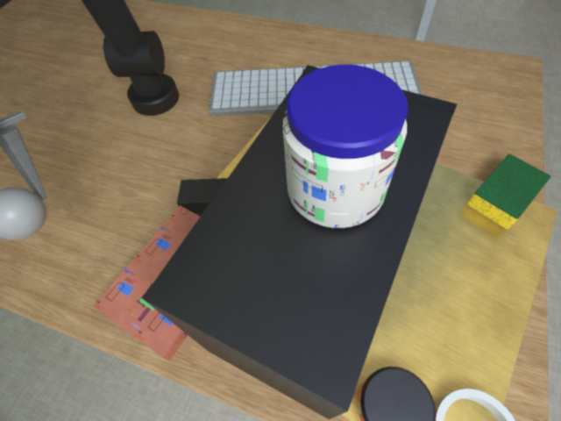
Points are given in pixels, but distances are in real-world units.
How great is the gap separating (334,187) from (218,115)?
531mm

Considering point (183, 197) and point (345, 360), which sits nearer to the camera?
point (345, 360)

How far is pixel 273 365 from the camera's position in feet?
0.825

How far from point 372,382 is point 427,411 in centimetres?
6.4

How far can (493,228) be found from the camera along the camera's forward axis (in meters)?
0.552

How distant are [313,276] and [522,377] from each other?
14.05 inches

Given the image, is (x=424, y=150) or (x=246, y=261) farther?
(x=424, y=150)

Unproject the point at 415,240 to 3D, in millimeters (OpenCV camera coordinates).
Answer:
(210, 47, 549)

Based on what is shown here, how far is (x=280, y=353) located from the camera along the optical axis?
255mm

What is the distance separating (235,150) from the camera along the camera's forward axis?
0.674 metres

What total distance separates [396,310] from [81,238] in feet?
1.696

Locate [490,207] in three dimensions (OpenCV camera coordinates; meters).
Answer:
(0.325, -0.005, 0.544)

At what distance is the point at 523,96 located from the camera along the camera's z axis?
70.3cm

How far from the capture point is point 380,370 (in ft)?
1.394

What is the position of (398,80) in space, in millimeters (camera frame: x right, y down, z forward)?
(244, -269, 726)

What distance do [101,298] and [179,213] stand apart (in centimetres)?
16.6

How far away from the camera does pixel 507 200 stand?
0.535m

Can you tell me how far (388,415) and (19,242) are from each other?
623 mm

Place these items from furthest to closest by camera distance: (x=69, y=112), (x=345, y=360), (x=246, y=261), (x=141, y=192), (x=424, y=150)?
(x=69, y=112), (x=141, y=192), (x=424, y=150), (x=246, y=261), (x=345, y=360)

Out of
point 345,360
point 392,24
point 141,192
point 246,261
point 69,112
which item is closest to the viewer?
point 345,360

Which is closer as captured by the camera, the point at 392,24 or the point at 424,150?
the point at 424,150

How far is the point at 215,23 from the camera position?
0.910 metres

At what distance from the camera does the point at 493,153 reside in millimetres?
632
